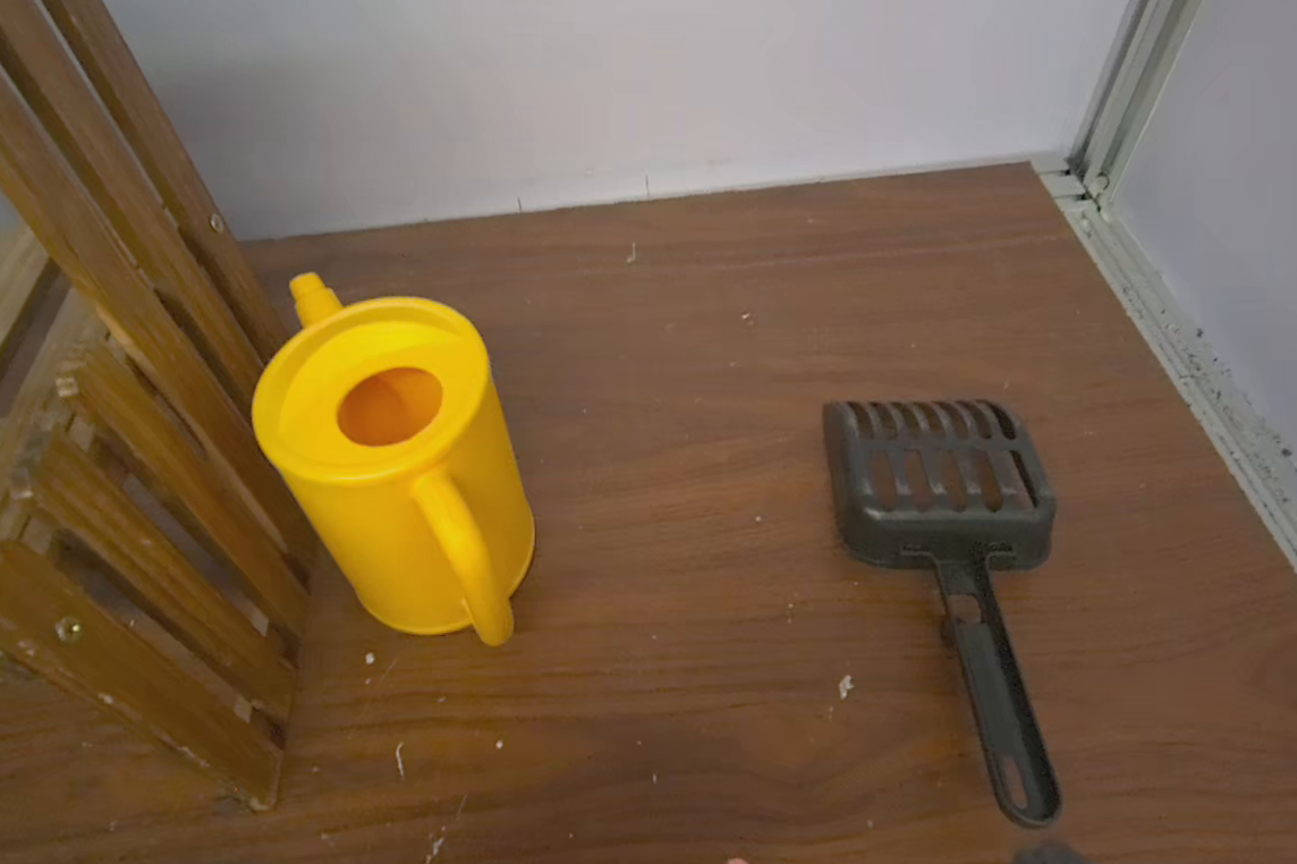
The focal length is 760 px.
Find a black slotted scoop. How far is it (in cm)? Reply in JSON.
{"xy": [943, 499], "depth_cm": 34.9}
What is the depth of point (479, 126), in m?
0.537
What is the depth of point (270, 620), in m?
0.361
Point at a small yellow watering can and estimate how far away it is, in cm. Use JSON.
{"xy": [376, 405], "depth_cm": 32.0}
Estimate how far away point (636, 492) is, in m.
0.417
